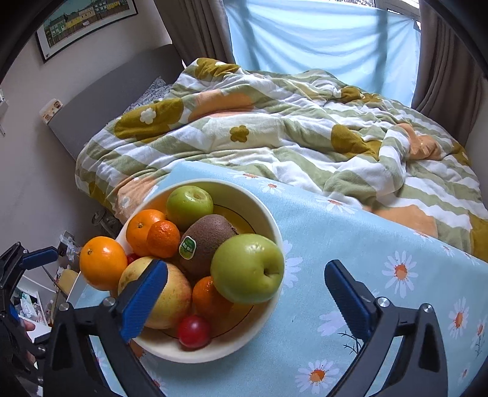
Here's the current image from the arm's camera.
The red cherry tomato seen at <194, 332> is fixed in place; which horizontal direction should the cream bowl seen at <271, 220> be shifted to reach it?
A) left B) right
A
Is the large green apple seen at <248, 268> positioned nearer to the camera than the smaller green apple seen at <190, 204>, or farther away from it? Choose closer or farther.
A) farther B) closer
B
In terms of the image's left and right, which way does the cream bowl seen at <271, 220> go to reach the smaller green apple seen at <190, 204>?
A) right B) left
B
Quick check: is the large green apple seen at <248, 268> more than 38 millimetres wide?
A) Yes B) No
A
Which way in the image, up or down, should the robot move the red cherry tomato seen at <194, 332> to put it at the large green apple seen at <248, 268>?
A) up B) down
A
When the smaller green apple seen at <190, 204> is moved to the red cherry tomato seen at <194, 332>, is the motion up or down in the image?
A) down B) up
A
